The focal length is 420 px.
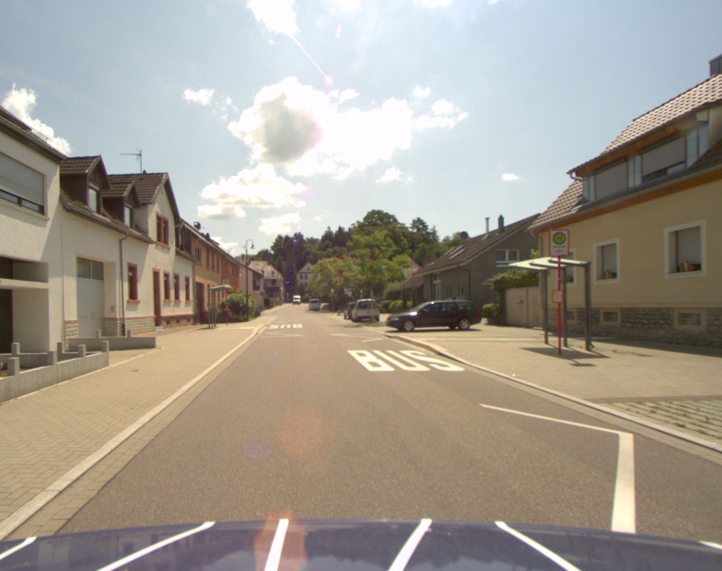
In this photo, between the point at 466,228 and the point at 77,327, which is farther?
the point at 466,228

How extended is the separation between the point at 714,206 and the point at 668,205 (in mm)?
1500

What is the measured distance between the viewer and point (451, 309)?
21.7 meters

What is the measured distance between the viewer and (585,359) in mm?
10108

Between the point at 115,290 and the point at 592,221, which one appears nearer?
the point at 115,290

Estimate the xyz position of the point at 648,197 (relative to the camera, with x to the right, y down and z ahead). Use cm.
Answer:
(906, -280, 1600)

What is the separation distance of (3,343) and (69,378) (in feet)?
22.1

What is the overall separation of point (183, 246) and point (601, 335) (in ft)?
78.9

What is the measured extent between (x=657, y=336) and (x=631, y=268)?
312 cm

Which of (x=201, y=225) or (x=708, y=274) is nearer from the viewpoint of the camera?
(x=708, y=274)

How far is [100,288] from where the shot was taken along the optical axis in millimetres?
16500

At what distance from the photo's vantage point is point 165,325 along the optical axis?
22961 mm

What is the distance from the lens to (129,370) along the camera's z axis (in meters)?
9.33

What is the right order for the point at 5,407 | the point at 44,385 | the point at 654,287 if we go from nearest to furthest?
the point at 5,407 → the point at 44,385 → the point at 654,287

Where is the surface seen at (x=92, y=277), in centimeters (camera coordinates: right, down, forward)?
(-1120, -37, 1580)

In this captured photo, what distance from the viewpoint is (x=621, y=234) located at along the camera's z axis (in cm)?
1711

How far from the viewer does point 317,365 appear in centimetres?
962

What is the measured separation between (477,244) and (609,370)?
2854 cm

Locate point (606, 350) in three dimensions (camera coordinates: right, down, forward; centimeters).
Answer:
(581, 164, 1159)

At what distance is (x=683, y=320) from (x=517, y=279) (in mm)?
9788

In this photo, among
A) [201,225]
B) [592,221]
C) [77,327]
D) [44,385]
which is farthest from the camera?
[201,225]

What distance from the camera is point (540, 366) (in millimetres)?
9425

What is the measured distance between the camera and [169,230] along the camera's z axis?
967 inches
